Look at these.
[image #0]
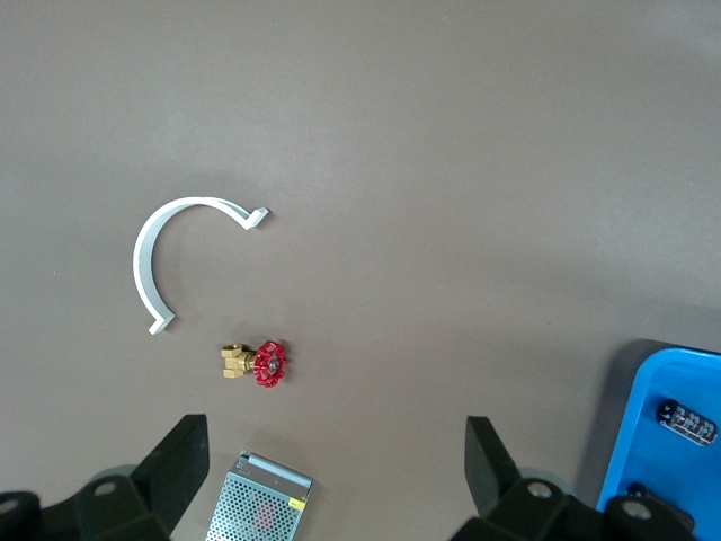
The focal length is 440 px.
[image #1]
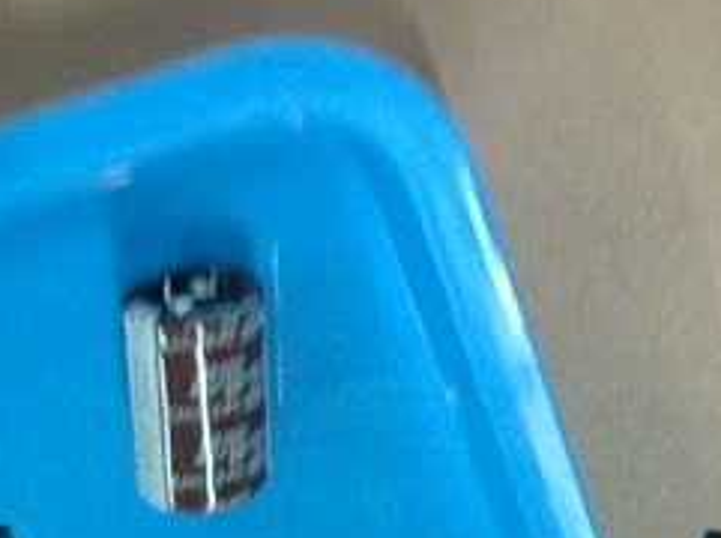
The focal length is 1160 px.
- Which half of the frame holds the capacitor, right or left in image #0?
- Right
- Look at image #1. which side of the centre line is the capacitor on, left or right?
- Left
